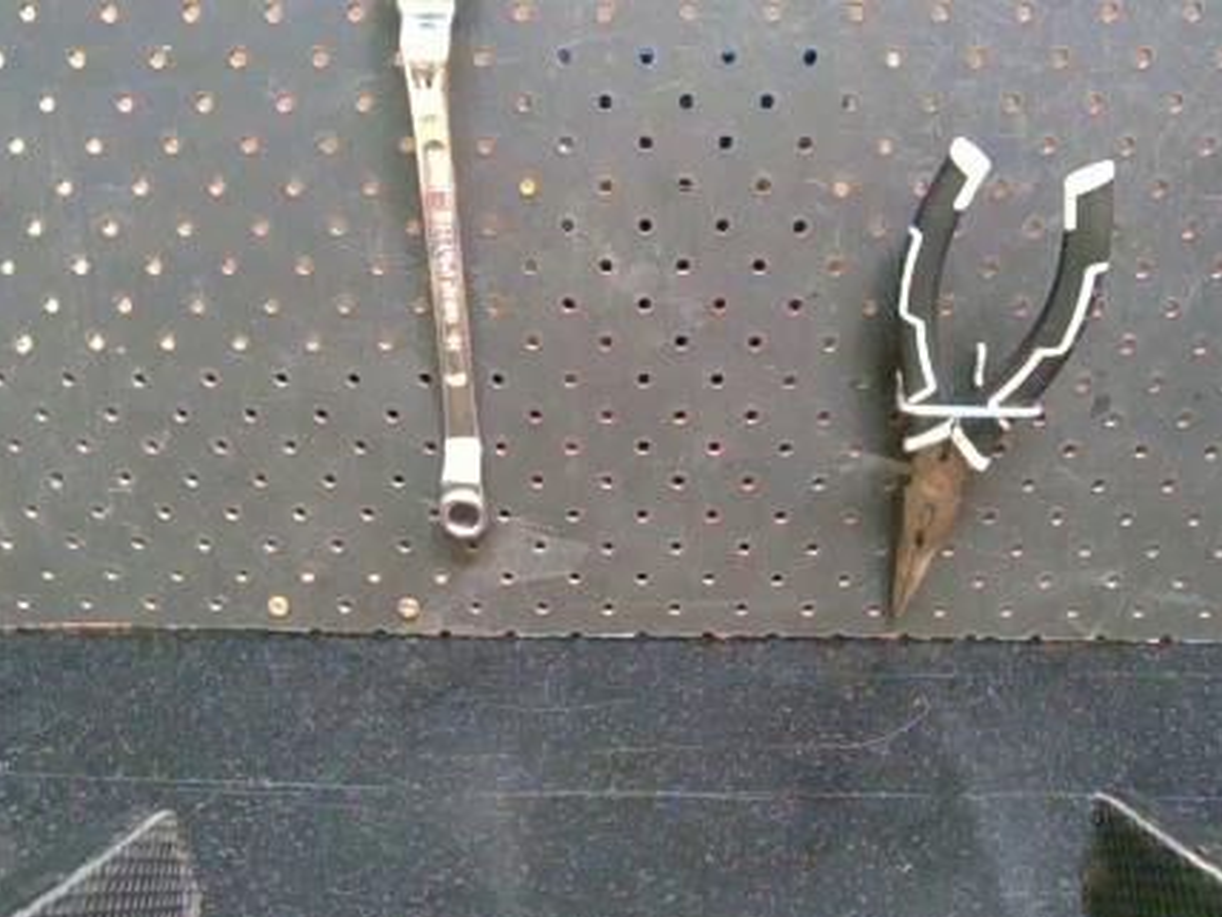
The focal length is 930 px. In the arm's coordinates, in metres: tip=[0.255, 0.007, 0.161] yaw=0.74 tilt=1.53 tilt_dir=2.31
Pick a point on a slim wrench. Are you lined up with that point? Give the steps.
Slim wrench: pixel (466, 475)
Spot straight below the gripper: below the image
Error right in the image ≈ -0.067 m
Error up in the image ≈ 0.226 m
Image right, in the arm's axes = (cos(yaw), sin(yaw)) = (cos(0.74), sin(0.74)) = (0.738, 0.674)
Image up, in the arm's axes = (-sin(yaw), cos(yaw)) = (-0.674, 0.738)
Move = error right × image right + error up × image up = -0.067 × (0.738, 0.674) + 0.226 × (-0.674, 0.738) = (-0.202, 0.122) m
Target = tip + move = (0.255, 0.007) + (-0.202, 0.122) = (0.053, 0.129) m
Length of the move = √((-0.202)² + 0.122²) = 0.236 m
Lined up (within 0.02 m)? 0.236 ≥ 0.02, so no
